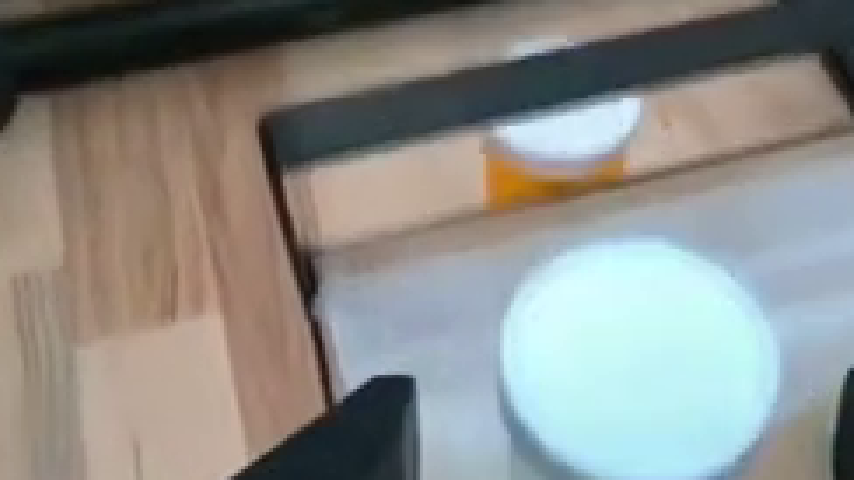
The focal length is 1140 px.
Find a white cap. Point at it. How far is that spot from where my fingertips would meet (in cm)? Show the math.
Where the fingertips would meet: pixel (636, 424), depth ≈ 10.9 cm
White cap: pixel (638, 334), depth ≈ 10.4 cm
Forward = object depth - fingertip depth = 10.4 - 10.9 = -0.5 cm
Right of the fingertips ≈ 0.0 cm
Down from the fingertips ≈ -0.9 cm
Total distance = √(forward² + right² + down²) = √((-0.5)² + 0.0² + (-0.9)²) = 1.0 cm
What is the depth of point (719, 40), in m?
0.162
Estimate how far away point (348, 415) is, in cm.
9.4
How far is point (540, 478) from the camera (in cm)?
11.2
